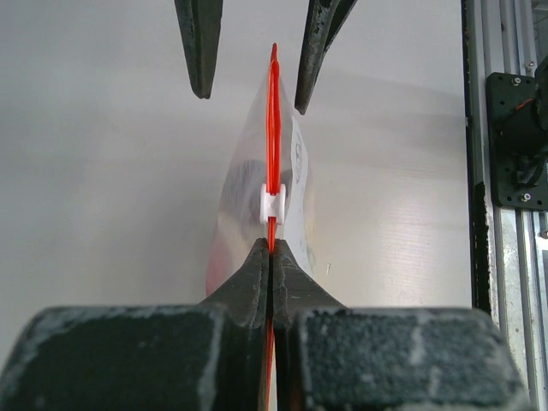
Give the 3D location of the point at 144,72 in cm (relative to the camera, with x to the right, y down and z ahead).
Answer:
(-18.2, -18.5, 45.6)

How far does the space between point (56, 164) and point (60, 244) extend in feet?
0.337

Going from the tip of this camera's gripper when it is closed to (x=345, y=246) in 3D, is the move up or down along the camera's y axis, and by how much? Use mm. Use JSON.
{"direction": "down", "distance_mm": 30}

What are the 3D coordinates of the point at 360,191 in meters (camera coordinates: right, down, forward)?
(0.107, -0.019, 0.428)

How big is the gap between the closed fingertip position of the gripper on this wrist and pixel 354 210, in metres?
0.289

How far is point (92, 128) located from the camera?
432 mm

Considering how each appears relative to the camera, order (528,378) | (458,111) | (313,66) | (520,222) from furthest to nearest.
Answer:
(458,111) > (520,222) > (528,378) > (313,66)

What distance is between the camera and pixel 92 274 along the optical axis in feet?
1.266

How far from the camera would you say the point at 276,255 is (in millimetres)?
121

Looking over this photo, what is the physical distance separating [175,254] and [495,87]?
487 millimetres

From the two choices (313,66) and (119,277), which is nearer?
(313,66)

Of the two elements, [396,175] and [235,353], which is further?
[396,175]

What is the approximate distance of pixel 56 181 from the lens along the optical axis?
0.412 metres

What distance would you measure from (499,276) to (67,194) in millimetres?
545

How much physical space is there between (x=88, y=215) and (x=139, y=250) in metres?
0.079

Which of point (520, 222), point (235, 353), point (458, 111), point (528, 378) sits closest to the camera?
point (235, 353)

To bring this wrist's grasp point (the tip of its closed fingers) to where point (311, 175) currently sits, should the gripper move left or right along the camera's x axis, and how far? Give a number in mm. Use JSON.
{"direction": "right", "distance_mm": 46}

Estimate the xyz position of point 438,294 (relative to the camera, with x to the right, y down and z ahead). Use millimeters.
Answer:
(196, 107, 400)

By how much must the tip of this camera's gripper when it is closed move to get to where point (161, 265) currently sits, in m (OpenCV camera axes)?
(-0.133, 0.052, 0.243)

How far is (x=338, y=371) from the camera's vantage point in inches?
1.20

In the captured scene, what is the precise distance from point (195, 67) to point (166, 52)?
39.3 cm

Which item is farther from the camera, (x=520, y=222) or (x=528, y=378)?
(x=520, y=222)

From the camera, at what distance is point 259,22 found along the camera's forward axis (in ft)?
1.595

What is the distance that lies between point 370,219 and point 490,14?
386 mm

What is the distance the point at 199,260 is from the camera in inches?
15.58

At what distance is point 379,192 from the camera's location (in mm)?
429

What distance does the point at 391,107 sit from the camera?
461mm
